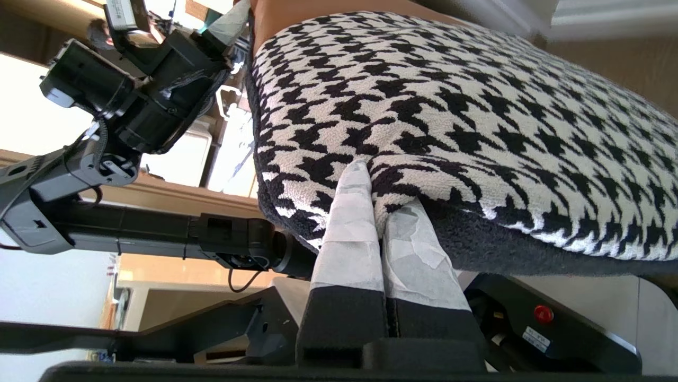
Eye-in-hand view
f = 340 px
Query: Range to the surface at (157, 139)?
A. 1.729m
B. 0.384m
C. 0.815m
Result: B. 0.384m
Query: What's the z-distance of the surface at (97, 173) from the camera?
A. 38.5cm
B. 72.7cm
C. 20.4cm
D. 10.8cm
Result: A. 38.5cm
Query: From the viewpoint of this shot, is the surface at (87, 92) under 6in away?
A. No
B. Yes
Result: A. No
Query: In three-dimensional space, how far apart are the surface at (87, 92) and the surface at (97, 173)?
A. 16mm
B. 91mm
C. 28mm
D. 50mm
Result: B. 91mm
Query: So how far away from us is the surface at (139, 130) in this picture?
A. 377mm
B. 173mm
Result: A. 377mm
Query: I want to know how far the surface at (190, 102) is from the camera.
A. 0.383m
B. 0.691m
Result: A. 0.383m
